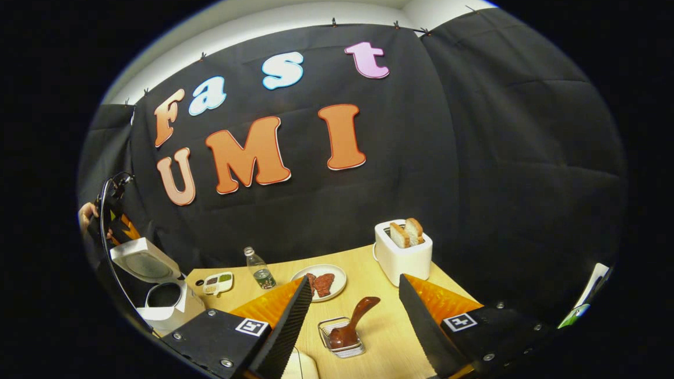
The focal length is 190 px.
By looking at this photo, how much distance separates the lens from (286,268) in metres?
0.689

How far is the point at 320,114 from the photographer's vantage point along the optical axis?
2.348 feet

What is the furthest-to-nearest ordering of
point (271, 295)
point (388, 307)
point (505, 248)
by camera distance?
point (505, 248)
point (388, 307)
point (271, 295)

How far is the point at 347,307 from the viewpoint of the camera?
1.384ft

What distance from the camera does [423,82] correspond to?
698 mm

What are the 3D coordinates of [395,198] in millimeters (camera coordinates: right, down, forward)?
(263, 44, 816)

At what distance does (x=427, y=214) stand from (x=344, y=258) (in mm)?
461

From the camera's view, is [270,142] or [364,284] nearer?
[364,284]

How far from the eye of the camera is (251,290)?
55.0 cm

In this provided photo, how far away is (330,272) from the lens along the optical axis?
1.980ft

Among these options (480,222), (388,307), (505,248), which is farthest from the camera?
(480,222)

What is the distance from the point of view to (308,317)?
0.399m

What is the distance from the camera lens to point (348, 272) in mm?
596

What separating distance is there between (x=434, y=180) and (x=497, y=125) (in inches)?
16.66

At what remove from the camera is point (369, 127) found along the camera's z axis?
2.447 feet

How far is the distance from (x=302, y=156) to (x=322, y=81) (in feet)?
1.277

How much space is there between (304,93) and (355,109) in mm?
234

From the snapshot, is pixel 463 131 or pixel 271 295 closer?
pixel 271 295

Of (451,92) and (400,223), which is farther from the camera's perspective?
(451,92)

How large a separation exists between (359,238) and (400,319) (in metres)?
0.515

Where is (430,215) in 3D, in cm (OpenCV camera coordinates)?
(45.0, 13.9, 81.8)

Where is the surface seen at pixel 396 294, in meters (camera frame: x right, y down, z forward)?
(0.164, 0.339, 0.435)

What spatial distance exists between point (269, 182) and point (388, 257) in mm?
561
